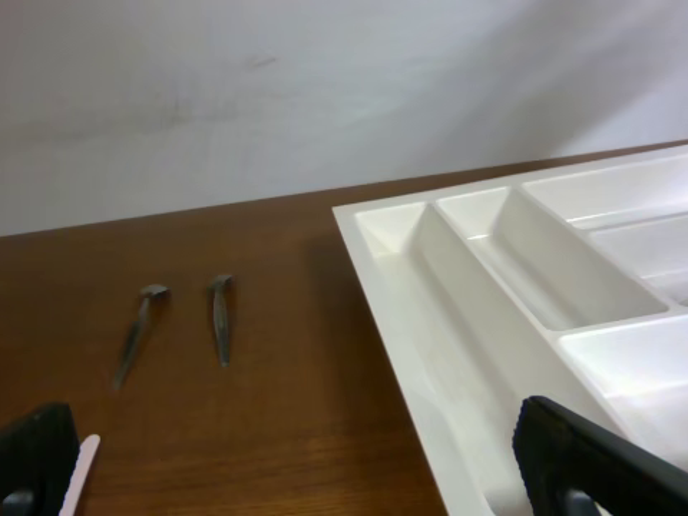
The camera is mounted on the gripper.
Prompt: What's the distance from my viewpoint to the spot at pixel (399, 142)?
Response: approximately 61.1 cm

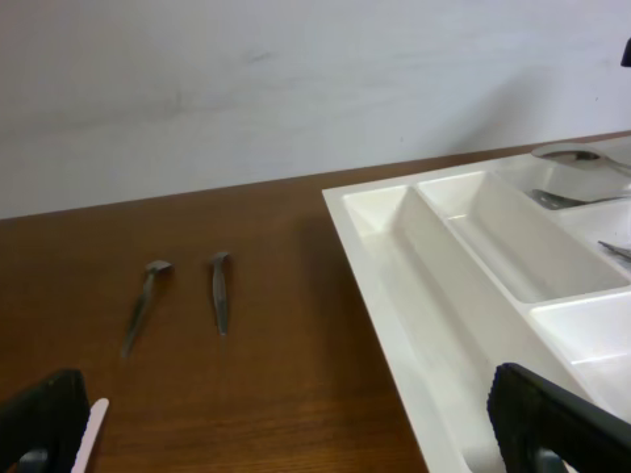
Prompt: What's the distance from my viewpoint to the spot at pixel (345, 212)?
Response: approximately 41.9 cm

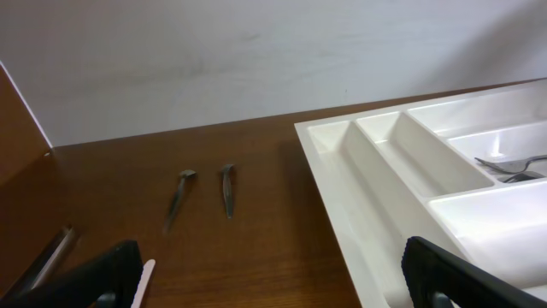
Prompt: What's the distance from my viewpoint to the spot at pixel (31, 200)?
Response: approximately 47.0 cm

